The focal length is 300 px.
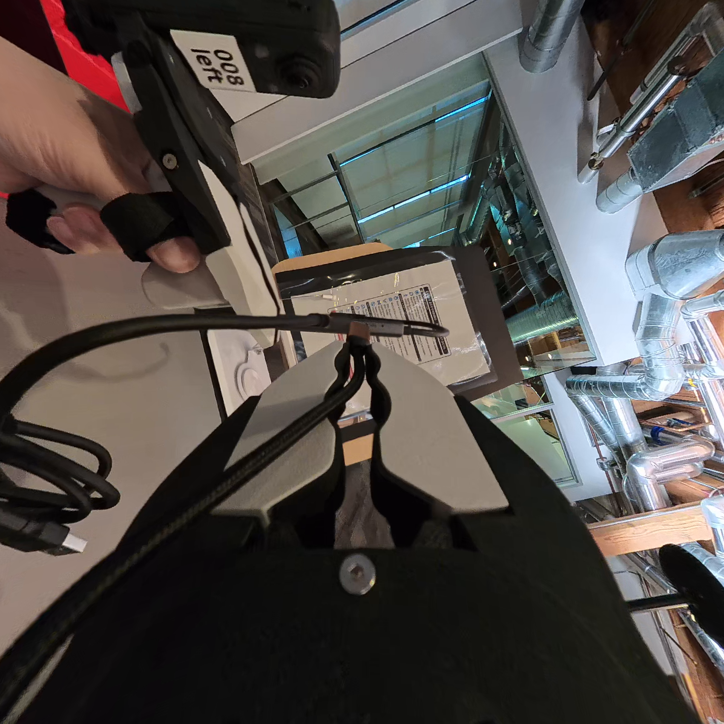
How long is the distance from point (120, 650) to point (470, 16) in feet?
13.210

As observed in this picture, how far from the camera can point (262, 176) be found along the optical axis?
330.9 cm

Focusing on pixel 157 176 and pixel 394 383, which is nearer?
pixel 394 383

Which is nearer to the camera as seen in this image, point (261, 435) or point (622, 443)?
point (261, 435)

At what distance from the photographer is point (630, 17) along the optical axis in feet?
7.963

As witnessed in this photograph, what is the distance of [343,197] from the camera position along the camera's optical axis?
4.485 metres

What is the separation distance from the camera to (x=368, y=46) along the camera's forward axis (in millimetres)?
2675

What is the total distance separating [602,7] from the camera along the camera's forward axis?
2.499 meters

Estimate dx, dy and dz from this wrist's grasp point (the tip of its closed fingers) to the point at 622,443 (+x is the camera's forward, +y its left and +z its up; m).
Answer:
(2.823, -2.546, -0.801)

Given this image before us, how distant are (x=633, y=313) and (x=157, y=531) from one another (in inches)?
127.84

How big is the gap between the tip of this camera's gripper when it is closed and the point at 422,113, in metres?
4.674

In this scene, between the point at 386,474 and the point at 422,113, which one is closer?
the point at 386,474

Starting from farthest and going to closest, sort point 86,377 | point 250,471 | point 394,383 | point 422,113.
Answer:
point 422,113 → point 86,377 → point 394,383 → point 250,471

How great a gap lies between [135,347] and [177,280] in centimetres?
27.8

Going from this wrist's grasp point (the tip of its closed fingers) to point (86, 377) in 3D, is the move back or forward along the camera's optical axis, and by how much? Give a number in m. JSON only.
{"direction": "forward", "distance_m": 0.161}

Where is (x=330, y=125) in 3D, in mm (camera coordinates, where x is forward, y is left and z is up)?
(3049, 320, 2372)

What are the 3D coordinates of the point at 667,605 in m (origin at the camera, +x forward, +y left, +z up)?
(1.382, -1.389, -1.108)

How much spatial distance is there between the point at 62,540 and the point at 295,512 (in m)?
0.185

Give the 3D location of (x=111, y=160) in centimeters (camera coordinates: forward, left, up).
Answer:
(13.7, 11.3, 9.1)

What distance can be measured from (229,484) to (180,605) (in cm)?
2.4

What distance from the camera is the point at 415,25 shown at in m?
2.627

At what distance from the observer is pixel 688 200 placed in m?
2.375

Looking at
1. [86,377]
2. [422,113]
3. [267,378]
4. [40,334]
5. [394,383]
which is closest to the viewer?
[394,383]

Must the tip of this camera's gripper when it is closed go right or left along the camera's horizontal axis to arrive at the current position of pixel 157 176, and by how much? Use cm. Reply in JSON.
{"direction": "left", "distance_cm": 10.0}

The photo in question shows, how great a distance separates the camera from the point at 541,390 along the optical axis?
3971 mm

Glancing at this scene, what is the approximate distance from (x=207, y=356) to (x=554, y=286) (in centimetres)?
454.0

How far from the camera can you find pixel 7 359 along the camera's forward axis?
25.1 cm
